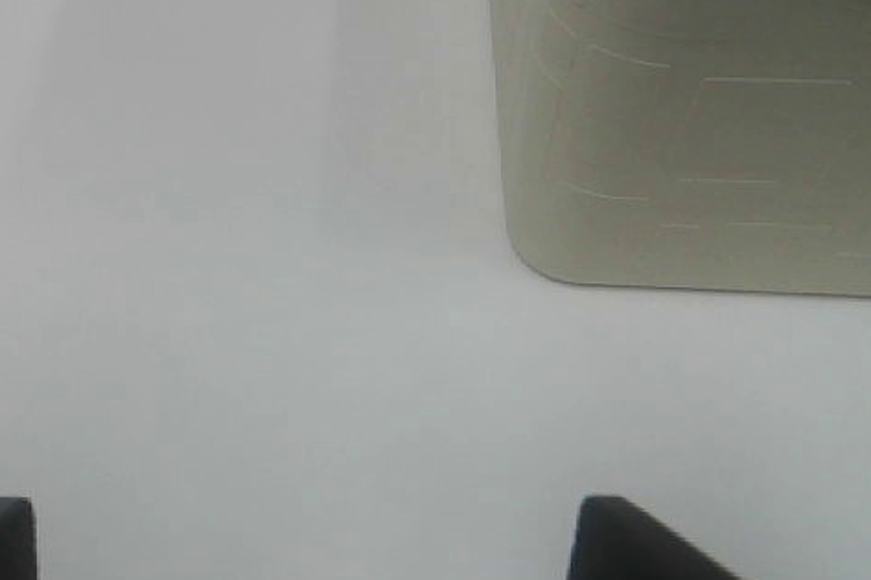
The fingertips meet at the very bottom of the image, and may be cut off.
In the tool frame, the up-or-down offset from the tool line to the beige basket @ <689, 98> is 0.032 metres up.
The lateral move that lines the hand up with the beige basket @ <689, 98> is 0.135 metres right.
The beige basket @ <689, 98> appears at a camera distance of 0.313 metres.
